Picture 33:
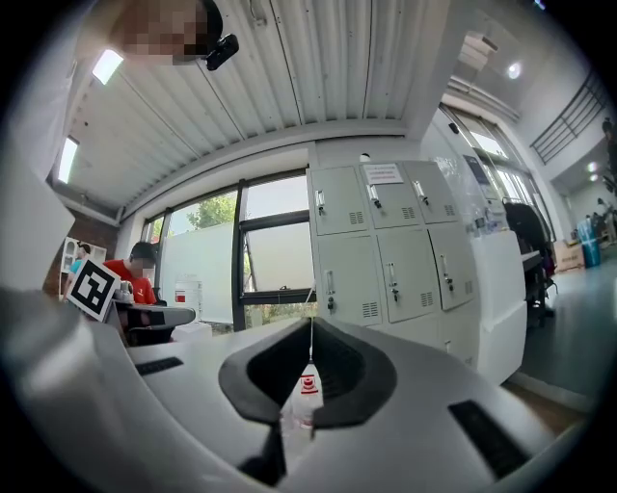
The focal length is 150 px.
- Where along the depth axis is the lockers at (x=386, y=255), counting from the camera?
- 63.8 cm.
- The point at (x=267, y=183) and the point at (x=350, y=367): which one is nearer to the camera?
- The point at (x=350, y=367).
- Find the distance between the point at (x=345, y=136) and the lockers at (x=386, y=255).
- 150.9 cm.
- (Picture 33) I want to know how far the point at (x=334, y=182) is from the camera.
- 76.9 cm.
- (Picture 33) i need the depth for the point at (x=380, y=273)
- 62.4 cm.
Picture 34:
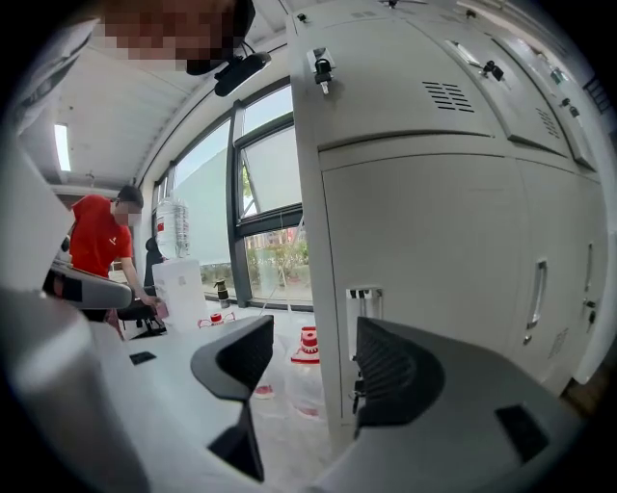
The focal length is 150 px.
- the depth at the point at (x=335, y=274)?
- 16.8 cm.
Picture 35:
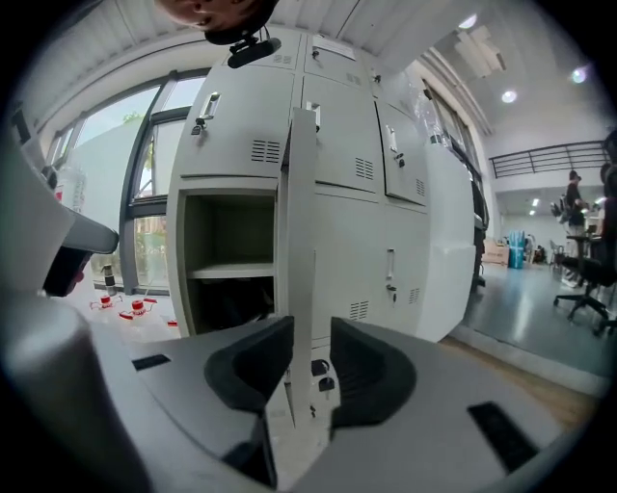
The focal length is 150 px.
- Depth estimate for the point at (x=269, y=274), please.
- 39.2 cm.
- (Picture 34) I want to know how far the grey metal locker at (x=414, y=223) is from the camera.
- 13.5 cm.
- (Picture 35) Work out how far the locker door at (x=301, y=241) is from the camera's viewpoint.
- 10.7 cm.
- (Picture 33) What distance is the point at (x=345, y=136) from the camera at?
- 141.0 cm.
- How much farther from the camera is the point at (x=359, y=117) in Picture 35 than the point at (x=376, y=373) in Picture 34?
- 32.2 cm.
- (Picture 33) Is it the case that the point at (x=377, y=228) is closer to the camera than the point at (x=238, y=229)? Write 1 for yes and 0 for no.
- 1
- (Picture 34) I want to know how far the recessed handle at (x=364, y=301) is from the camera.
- 15.4 cm.
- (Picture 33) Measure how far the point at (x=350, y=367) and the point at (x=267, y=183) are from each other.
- 200.5 cm.
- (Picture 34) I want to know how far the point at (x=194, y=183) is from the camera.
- 146.9 cm.
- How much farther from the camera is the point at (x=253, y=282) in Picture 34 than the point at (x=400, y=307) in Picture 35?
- 73.4 cm.
